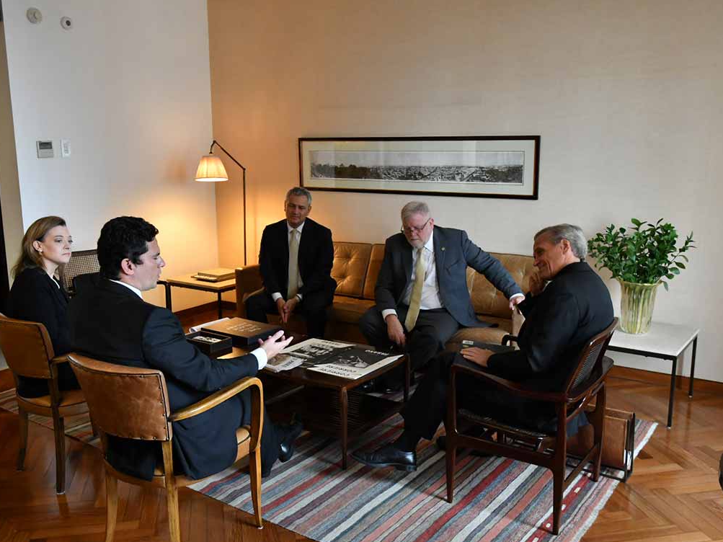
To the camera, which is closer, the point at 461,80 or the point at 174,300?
the point at 461,80

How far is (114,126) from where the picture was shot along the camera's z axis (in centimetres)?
570

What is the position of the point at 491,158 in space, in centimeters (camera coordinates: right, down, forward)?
(98, -84, 513)

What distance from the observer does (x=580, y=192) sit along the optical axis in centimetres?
482

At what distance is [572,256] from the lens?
3057 millimetres

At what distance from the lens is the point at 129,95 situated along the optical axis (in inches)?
229

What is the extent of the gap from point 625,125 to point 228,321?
2.93m

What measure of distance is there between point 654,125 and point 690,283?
1073mm

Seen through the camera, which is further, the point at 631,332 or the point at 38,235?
the point at 631,332

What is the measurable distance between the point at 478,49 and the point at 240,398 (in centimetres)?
337

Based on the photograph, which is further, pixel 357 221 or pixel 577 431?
pixel 357 221

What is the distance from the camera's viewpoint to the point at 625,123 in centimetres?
461

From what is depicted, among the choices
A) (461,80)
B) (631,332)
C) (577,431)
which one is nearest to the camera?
(577,431)

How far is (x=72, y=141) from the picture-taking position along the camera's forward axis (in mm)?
5363

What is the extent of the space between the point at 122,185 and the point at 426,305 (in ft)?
9.74

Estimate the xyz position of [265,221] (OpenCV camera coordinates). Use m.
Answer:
(-0.91, -0.47, 6.42)

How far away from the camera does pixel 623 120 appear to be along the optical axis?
4615 millimetres

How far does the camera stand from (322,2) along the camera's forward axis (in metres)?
5.69

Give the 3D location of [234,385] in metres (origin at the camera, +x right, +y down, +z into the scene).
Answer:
(-0.51, 0.46, 2.70)

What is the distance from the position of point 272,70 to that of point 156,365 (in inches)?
166

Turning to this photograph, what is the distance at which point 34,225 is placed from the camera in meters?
3.49

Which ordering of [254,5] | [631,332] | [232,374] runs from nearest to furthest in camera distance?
[232,374]
[631,332]
[254,5]

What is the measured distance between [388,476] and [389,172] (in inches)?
113
